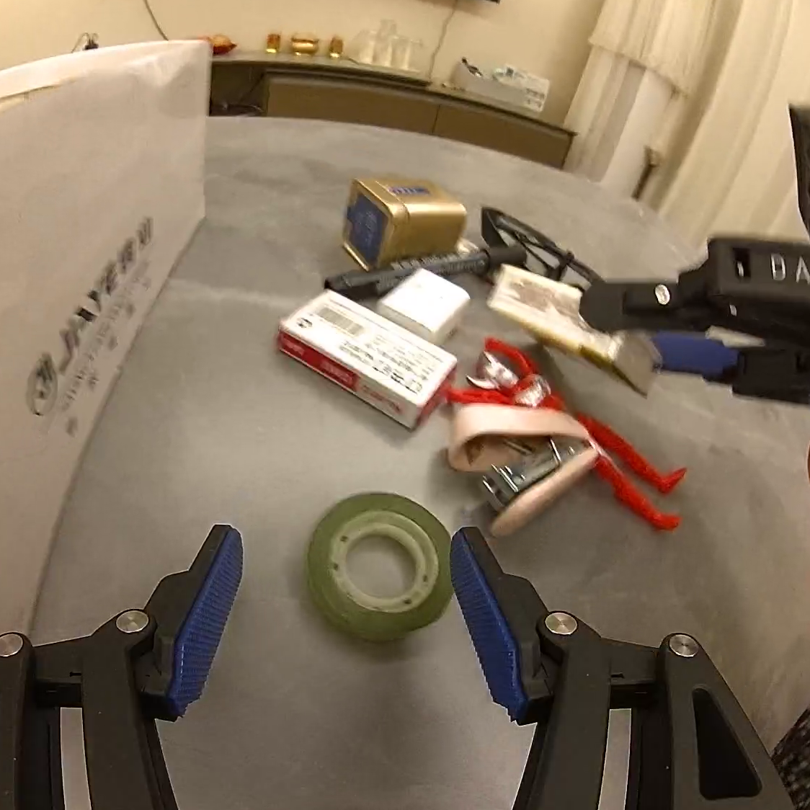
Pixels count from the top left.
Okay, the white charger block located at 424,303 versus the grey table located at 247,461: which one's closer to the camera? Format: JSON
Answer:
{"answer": "grey table"}
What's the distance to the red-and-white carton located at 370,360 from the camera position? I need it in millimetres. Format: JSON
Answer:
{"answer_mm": 174}
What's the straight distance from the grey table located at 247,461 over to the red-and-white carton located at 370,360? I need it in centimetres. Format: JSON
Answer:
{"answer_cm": 6.2}
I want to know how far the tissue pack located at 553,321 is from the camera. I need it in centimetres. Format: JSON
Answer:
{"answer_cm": 17.0}
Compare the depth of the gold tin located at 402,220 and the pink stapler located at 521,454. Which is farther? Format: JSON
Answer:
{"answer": "gold tin"}
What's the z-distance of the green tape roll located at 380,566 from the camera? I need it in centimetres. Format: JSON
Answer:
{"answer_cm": 13.8}
